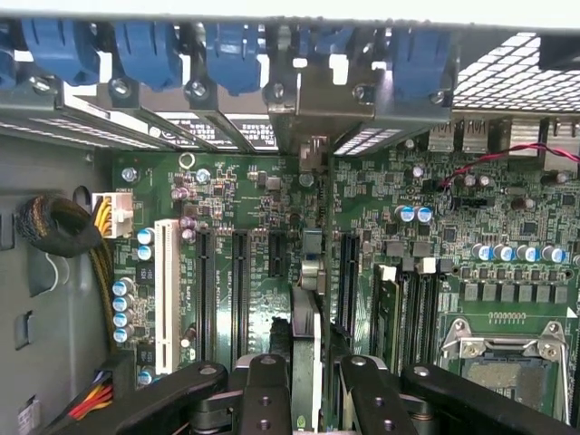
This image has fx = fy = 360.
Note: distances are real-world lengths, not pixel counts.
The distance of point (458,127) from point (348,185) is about 6.4 centimetres.
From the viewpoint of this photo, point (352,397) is 8.7 centimetres away.
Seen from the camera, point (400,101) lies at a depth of 9.0 centimetres.
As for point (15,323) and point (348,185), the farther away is point (348,185).
